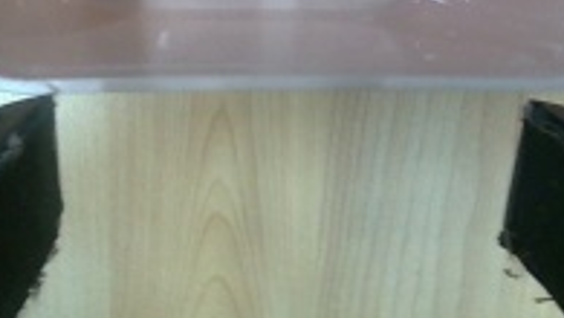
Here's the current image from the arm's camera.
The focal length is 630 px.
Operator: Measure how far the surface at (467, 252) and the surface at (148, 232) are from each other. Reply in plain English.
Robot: I'd say 14.0 centimeters.
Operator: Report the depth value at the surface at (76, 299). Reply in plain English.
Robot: It's 27.0 centimeters away.
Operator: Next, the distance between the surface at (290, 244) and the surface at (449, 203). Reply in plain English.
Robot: ~7.1 centimeters
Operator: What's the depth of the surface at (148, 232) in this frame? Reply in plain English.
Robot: 26.5 centimeters or so.
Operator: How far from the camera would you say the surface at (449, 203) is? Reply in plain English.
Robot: It's roughly 28.1 centimeters from the lens.
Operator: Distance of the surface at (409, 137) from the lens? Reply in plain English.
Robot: Roughly 26.9 centimeters from the viewpoint.
